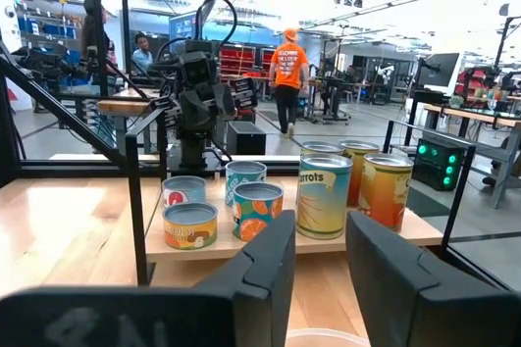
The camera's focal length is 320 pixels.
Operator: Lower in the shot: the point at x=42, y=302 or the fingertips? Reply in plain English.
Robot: In the shot, the point at x=42, y=302 appears lower than the fingertips.
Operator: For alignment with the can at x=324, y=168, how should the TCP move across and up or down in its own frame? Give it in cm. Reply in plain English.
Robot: The alignment correction needed for the can at x=324, y=168 in the end effector's frame is 3.1 centimeters right and 7.0 centimeters down.
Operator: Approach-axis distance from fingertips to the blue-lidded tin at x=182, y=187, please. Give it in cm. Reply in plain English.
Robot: Ignoring sideways offset, the blue-lidded tin at x=182, y=187 is ahead of the fingertips along the tool axis by 33.9 centimeters.
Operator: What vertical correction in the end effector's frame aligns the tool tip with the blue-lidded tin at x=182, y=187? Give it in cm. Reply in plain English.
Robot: The TCP, moving up or down in gripper coordinates to center on the blue-lidded tin at x=182, y=187, needs to go 12.6 centimeters down.
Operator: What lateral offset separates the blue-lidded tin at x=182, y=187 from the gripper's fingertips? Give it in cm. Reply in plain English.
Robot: The lateral offset of the blue-lidded tin at x=182, y=187 from the gripper fingertips is 17.1 centimeters left.
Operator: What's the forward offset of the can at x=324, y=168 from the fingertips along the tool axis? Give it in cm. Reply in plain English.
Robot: For the fingertips to be even with the can at x=324, y=168, the arm must advance 27.0 centimeters.
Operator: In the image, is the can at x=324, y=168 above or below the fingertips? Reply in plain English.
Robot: The can at x=324, y=168 appears above the fingertips in the image.
